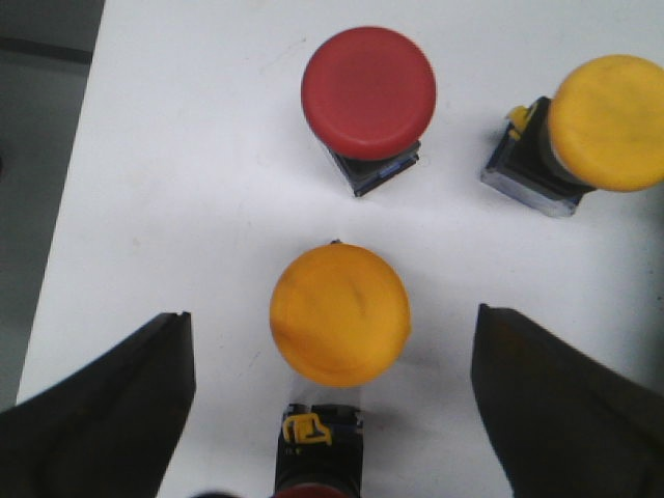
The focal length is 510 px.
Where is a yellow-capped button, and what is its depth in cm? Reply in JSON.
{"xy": [607, 108], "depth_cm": 13.9}
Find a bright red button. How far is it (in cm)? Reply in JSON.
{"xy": [367, 82], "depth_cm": 14.3}
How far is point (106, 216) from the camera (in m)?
0.22
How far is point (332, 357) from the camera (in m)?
0.14
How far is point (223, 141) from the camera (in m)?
0.22
